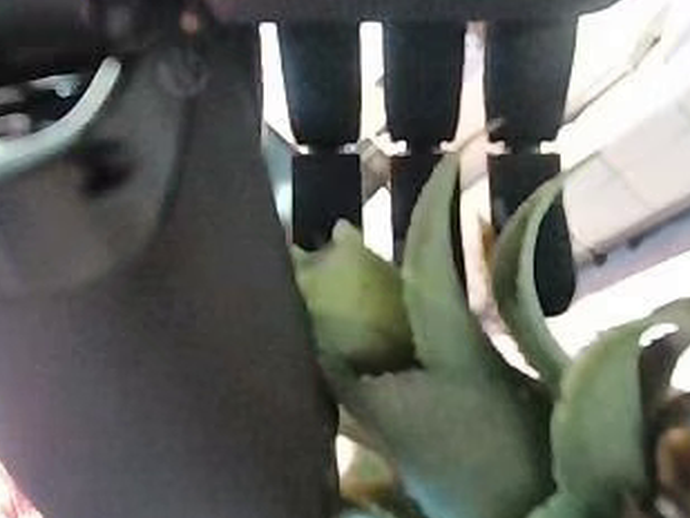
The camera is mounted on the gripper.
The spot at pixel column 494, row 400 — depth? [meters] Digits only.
0.094
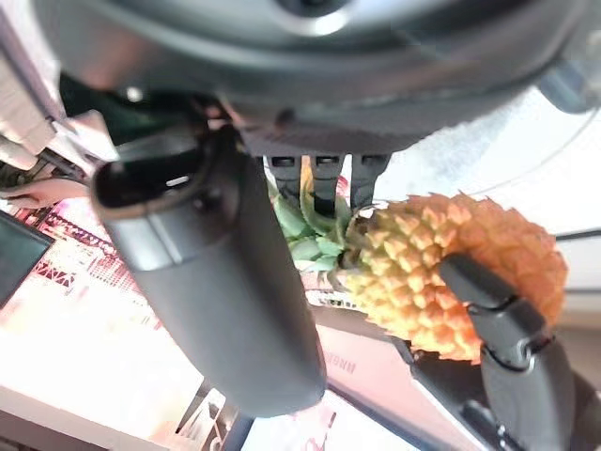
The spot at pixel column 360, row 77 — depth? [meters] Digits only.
0.047
